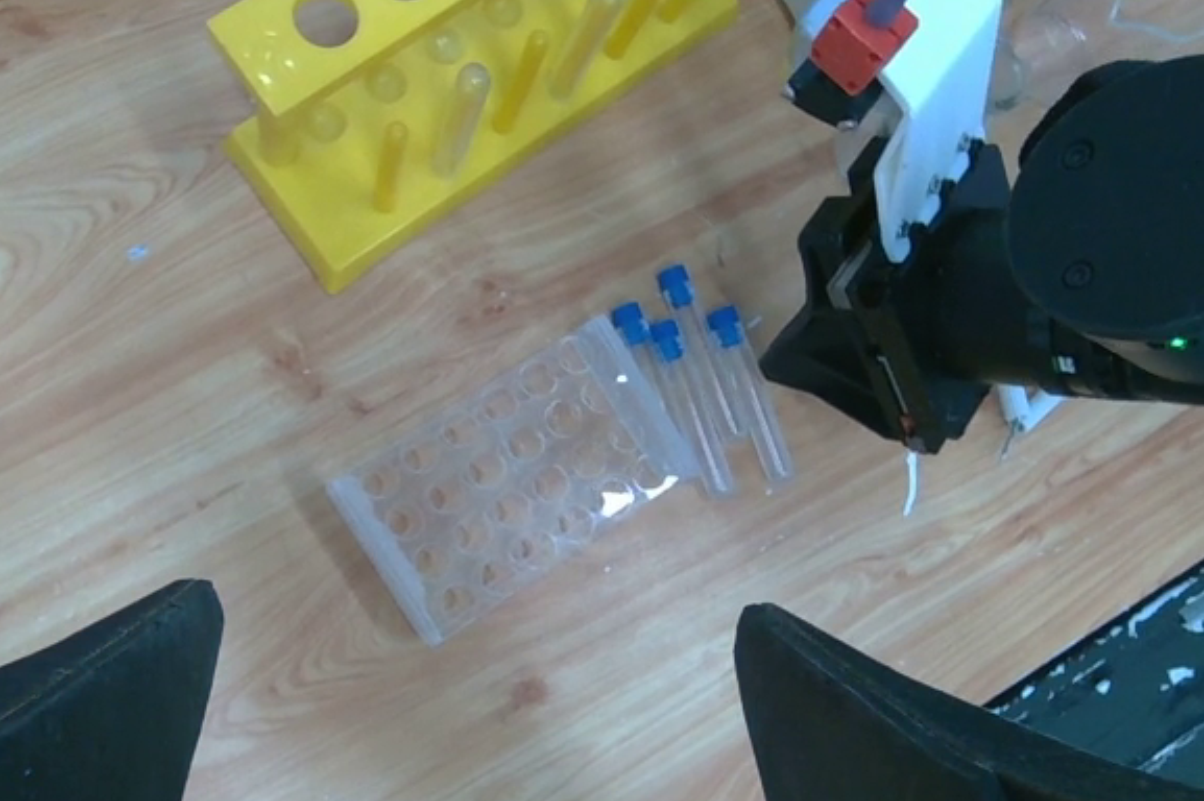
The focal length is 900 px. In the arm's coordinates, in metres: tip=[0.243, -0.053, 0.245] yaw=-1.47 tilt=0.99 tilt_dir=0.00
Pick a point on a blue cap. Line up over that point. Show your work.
Blue cap: pixel (723, 320)
Spot straight below the gripper: (398, 596)
Offset right in the image ≈ 0.144 m
Offset up in the image ≈ 0.125 m
Image right, in the arm's axes = (cos(yaw), sin(yaw)) = (cos(-1.47), sin(-1.47)) = (0.101, -0.995)
Image up, in the arm's axes = (-sin(yaw), cos(yaw)) = (0.995, 0.101)
Move = offset right × image right + offset up × image up = 0.144 × (0.101, -0.995) + 0.125 × (0.995, 0.101) = (0.139, -0.131) m
New position = tip + move = (0.243, -0.053) + (0.139, -0.131) = (0.382, -0.184) m
Length of the move = √(0.139² + (-0.131)²) = 0.191 m
Lined up already (within 0.02 m)? 0.191 ≥ 0.02, so no
